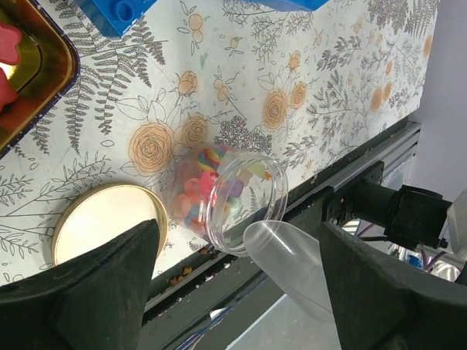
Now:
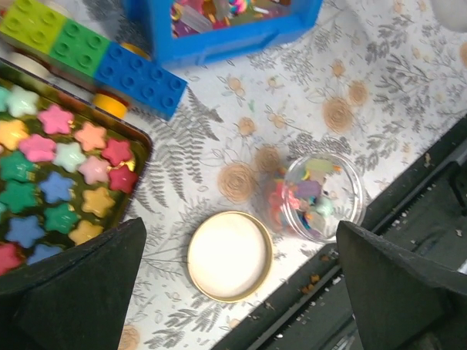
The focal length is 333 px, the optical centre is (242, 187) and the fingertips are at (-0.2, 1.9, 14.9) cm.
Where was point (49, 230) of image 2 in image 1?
out of view
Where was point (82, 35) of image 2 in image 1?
out of view
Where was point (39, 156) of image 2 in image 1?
out of view
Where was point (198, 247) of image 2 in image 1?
[74, 219]
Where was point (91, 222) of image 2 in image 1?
out of view
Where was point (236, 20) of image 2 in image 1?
out of view
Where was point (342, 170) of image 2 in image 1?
[271, 179]
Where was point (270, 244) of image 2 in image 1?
[165, 232]
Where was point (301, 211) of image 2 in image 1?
[216, 209]
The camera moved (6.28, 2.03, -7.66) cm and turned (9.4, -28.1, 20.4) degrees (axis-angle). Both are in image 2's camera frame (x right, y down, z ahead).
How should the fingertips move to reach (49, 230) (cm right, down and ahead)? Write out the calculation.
In image 1: out of view, so can't triangulate
Estimated depth ≈ 25.3 cm
Right of the camera ≈ -14.9 cm
Down from the camera ≈ 3.3 cm
From the fingertips = (right, down, depth) − fingertips = (-14.9, 3.3, 25.3) − (-0.2, 1.9, 14.9) = (-14.7, 1.4, 10.4) cm
If I closed now, would that point be between the fingertips? no
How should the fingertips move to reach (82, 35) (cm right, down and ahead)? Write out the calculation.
In image 1: out of view, so can't triangulate
Estimated depth ≈ 23.7 cm
Right of the camera ≈ -11.6 cm
Down from the camera ≈ -10.9 cm
From the fingertips = (right, down, depth) − fingertips = (-11.6, -10.9, 23.7) − (-0.2, 1.9, 14.9) = (-11.4, -12.8, 8.8) cm
If I closed now, would that point be between the fingertips? no
